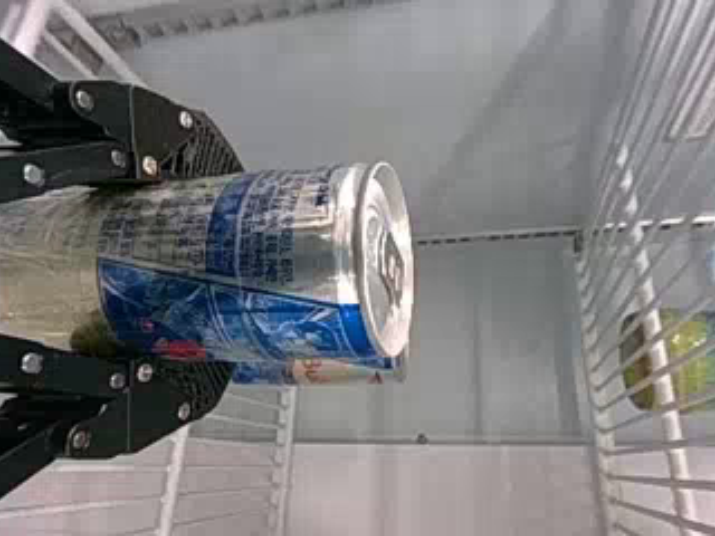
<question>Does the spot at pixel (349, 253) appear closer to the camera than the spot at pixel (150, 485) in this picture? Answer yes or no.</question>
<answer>Yes.</answer>
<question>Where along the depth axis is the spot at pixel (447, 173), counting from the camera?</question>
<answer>Approx. 0.370 meters.</answer>
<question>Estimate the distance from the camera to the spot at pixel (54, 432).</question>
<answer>Approx. 0.115 meters.</answer>
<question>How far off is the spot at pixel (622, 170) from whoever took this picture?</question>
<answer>Approx. 0.283 meters.</answer>
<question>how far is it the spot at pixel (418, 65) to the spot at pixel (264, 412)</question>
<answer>Approx. 0.355 meters.</answer>
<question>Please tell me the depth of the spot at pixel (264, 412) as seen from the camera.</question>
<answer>Approx. 0.484 meters.</answer>
